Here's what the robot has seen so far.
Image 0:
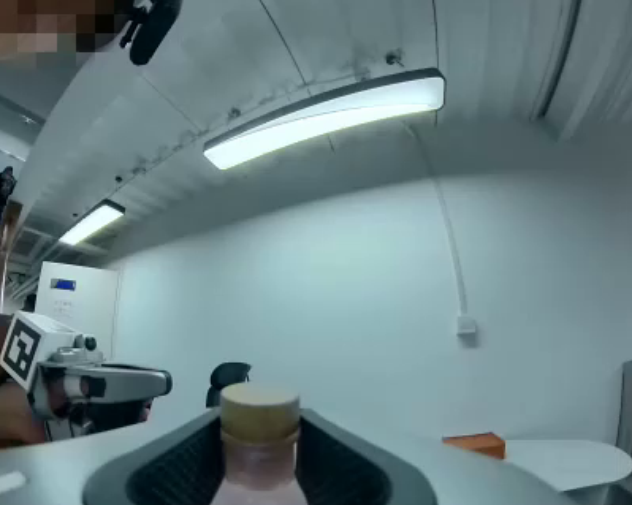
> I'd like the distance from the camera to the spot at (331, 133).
approximately 167 cm
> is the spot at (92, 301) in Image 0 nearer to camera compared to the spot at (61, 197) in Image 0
no
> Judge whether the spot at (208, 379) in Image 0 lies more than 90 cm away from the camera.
yes
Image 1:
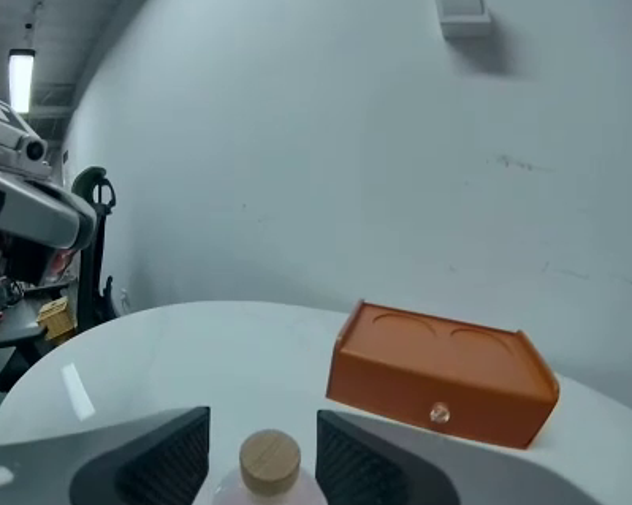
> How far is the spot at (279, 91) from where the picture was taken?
approximately 55 cm
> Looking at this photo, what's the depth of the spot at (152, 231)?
approximately 95 cm
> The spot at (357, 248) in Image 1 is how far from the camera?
approximately 51 cm
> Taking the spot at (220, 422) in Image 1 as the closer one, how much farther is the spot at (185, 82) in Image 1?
approximately 50 cm
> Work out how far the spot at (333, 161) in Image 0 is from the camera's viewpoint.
approximately 173 cm
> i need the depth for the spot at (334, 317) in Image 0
approximately 135 cm
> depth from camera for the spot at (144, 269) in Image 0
approximately 204 cm
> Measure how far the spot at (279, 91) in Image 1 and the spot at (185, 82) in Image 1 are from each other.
approximately 45 cm
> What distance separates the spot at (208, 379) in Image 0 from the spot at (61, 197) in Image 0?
approximately 239 cm
